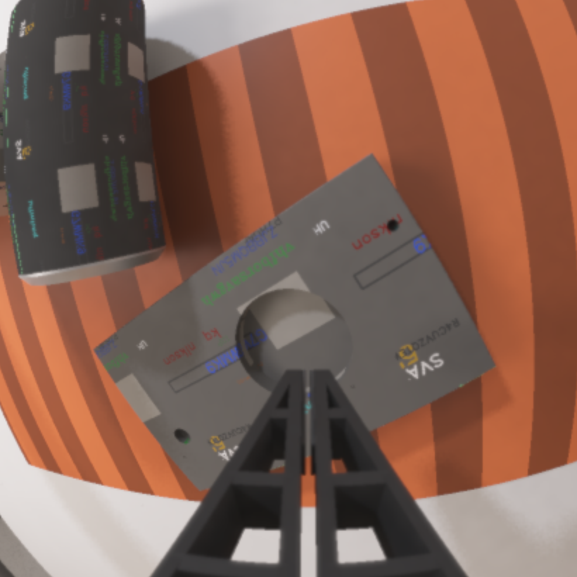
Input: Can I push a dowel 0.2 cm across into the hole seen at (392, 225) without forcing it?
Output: yes
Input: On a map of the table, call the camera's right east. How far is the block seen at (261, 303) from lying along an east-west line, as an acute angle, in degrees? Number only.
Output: 34
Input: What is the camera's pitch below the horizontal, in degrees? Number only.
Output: 70
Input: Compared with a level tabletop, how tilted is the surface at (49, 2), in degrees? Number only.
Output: 24
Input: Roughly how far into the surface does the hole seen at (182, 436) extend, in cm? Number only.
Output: 0.5
